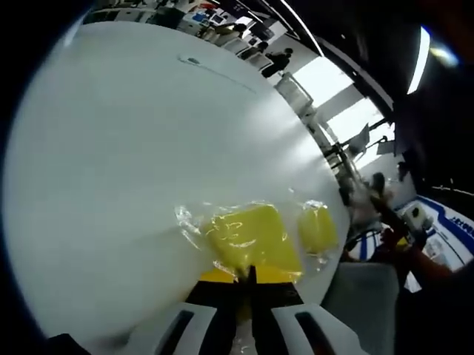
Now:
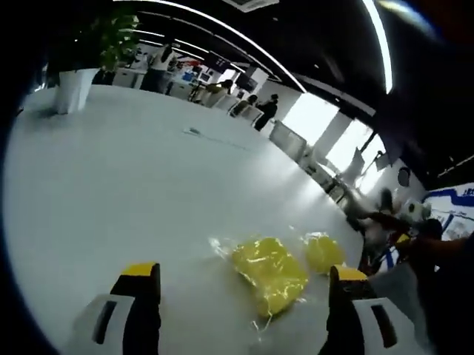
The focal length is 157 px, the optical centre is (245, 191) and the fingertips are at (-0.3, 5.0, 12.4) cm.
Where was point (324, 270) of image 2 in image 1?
[317, 251]
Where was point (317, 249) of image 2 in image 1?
[315, 223]
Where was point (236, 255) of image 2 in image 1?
[212, 231]
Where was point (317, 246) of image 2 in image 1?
[315, 220]
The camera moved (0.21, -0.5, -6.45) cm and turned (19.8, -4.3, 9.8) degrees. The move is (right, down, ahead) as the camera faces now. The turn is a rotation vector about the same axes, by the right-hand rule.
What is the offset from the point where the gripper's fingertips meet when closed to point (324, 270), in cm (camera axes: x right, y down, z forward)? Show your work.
Match in image 1: (317, 251)
Lens distortion: too large to triangulate
Estimated depth ≈ 24.5 cm
Right of the camera ≈ 15.3 cm
Down from the camera ≈ 15.2 cm
From the fingertips = (right, down, depth) − fingertips = (15.3, 15.2, 24.5) − (-0.3, 5.0, 12.4) = (15.6, 10.2, 12.1) cm
Between the fingers? no
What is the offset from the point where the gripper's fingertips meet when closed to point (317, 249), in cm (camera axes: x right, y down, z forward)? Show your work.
Match in image 1: (315, 223)
Lens distortion: too large to triangulate
Estimated depth ≈ 25.1 cm
Right of the camera ≈ 13.3 cm
Down from the camera ≈ 10.7 cm
From the fingertips = (right, down, depth) − fingertips = (13.3, 10.7, 25.1) − (-0.3, 5.0, 12.4) = (13.6, 5.7, 12.7) cm
Between the fingers? no
